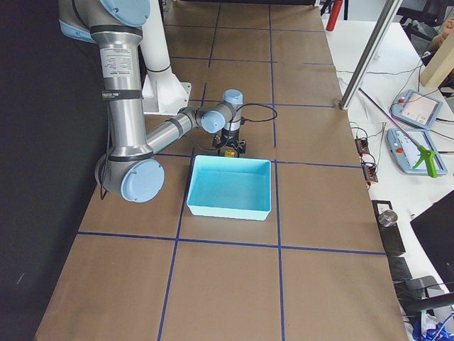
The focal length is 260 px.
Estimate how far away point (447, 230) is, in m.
0.843
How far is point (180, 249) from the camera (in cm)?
100.4
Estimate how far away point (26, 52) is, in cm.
80.0
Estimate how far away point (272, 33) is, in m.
1.901
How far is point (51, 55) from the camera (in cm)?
91.6
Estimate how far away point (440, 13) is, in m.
2.970
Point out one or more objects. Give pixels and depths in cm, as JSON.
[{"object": "wooden board", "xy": [443, 65], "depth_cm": 159.2}, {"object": "metal cup", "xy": [388, 217], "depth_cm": 109.3}, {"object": "red cylinder", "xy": [335, 12], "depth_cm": 201.3}, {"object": "turquoise plastic bin", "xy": [233, 187], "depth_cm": 114.9}, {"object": "aluminium frame post", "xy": [389, 11], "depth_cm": 101.7}, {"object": "black monitor corner", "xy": [433, 227], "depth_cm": 90.1}]
